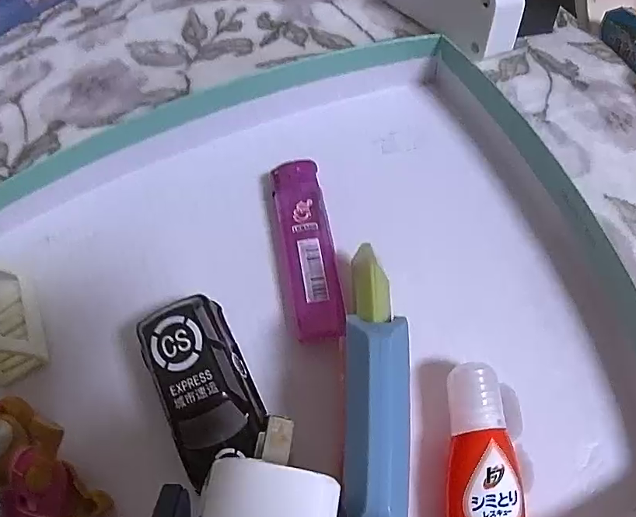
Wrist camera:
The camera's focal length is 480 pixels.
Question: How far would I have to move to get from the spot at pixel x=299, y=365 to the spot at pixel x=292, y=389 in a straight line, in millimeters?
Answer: 9

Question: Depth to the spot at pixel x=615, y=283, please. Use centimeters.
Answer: 16

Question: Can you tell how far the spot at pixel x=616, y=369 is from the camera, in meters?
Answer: 0.16

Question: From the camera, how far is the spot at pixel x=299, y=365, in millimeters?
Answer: 166

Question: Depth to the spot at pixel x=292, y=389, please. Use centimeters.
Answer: 16

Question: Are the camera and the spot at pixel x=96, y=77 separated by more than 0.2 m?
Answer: Yes

